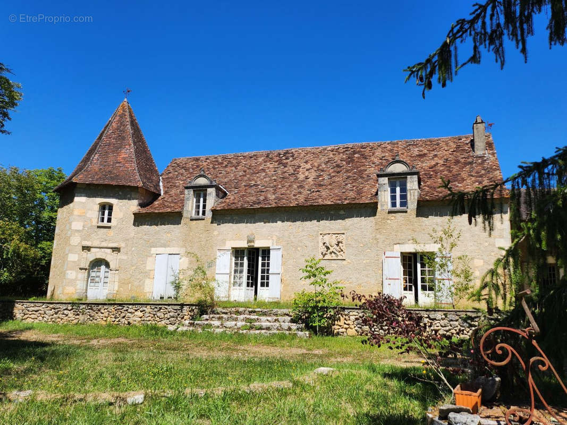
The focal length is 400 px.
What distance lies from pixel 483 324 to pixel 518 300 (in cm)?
67

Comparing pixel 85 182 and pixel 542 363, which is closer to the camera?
pixel 542 363

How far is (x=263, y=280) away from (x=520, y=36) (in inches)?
450

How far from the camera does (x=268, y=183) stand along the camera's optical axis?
51.4ft

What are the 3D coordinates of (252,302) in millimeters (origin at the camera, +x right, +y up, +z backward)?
(-1044, -3034, -13633)

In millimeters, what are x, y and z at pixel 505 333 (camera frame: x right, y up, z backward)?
(2483, -1355, -4508)

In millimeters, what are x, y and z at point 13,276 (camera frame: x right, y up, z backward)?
(-11837, -2808, -17641)

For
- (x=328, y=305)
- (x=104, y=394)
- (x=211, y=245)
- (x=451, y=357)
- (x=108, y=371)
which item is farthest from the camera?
(x=211, y=245)

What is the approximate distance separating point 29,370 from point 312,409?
455 centimetres

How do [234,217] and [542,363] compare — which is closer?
[542,363]

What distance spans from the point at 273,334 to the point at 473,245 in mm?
6475

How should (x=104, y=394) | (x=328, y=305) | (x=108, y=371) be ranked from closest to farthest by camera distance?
(x=104, y=394)
(x=108, y=371)
(x=328, y=305)

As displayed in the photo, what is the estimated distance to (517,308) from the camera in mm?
4562

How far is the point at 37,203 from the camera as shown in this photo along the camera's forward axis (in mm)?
23906

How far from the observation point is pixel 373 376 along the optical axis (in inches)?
233

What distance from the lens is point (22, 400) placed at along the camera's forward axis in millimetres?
4562

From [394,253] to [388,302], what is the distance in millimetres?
7177

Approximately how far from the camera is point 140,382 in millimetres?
5422

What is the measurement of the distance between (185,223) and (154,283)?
8.05 ft

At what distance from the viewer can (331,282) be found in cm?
1236

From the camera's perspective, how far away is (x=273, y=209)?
14234 mm

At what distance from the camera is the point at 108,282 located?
49.0ft

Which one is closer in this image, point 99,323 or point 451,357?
point 451,357
